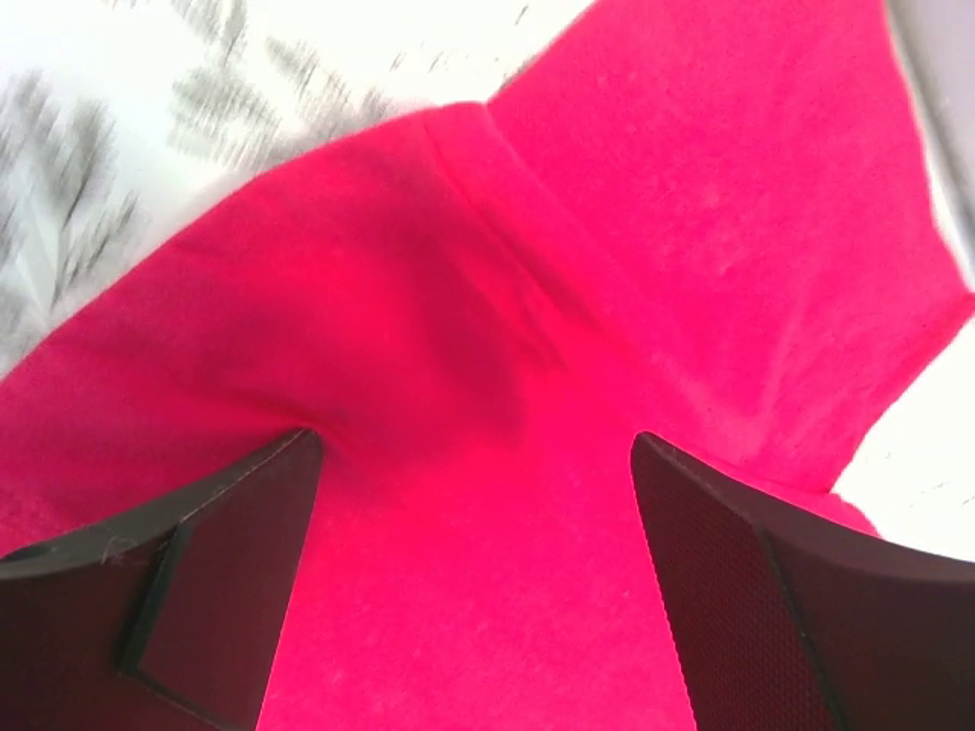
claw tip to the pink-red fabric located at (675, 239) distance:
0.09 metres.
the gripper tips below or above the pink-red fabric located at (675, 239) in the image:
Below.
